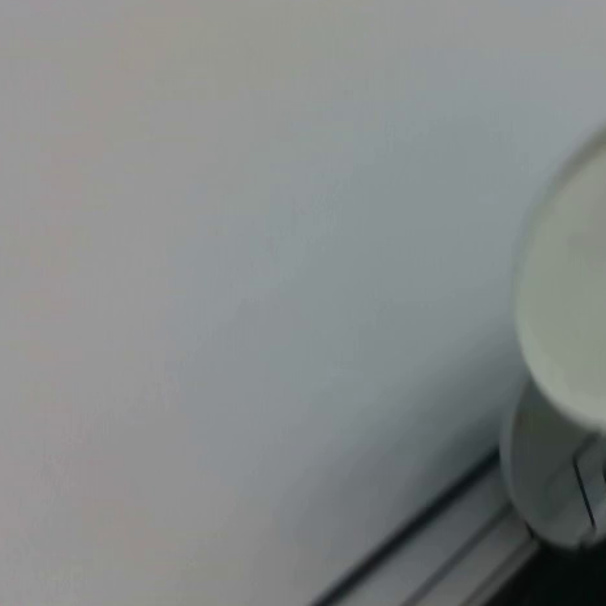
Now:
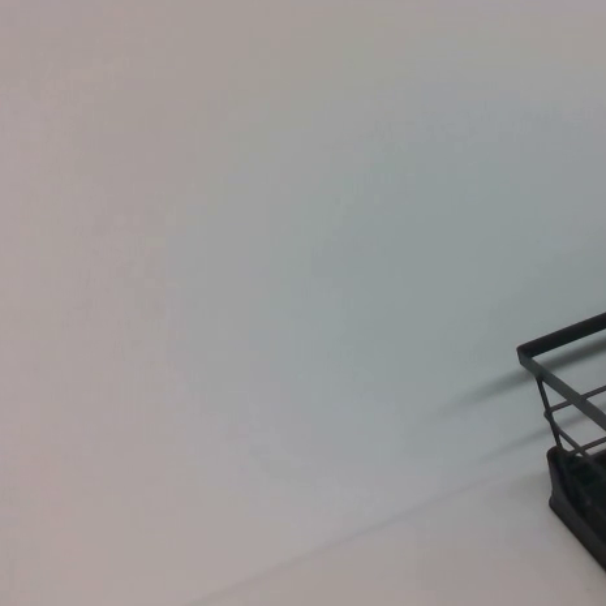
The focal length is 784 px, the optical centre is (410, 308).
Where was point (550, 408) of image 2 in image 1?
out of view
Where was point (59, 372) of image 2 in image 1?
out of view
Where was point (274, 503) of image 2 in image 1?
out of view
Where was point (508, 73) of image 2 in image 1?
[225, 356]
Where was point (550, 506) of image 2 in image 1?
out of view
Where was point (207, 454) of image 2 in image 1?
out of view
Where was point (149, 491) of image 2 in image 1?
out of view
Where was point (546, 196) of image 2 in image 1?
[291, 456]
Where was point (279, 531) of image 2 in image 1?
out of view
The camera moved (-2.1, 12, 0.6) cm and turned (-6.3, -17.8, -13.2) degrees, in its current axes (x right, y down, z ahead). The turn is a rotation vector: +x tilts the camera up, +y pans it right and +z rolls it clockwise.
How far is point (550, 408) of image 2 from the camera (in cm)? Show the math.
Match in image 1: out of view, so can't triangulate
Estimated depth ≈ 58.3 cm
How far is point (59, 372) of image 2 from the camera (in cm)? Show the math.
Match in image 1: out of view, so can't triangulate
Estimated depth ≈ 49.2 cm
